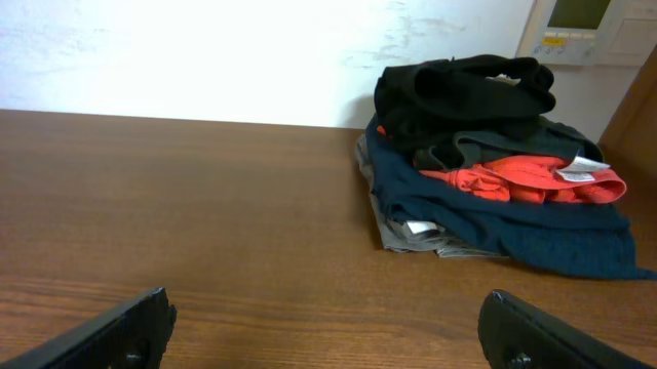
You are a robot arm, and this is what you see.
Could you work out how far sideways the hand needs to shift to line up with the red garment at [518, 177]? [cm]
20.0 cm to the right to line up with the red garment at [518, 177].
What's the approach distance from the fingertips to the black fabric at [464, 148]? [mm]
That'd be 263 mm.
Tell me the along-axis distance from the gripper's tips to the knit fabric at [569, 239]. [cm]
Close to 20.0 cm.
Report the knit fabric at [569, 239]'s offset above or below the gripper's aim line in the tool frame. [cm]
In the end effector's frame, the vertical correction needed to align with the knit fabric at [569, 239] is 11.2 cm down.
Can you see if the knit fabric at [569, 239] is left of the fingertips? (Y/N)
N.
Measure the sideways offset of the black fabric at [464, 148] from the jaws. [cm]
14.4 cm to the right or so.
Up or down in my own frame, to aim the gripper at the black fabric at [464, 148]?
To aim directly at the black fabric at [464, 148], the end effector must shift, in its own frame, down.
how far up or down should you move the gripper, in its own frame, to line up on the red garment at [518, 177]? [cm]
The up/down offset of the red garment at [518, 177] from the tool axis, in the gripper's frame, is 6.7 cm down.
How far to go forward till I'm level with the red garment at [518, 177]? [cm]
About 24.6 cm.
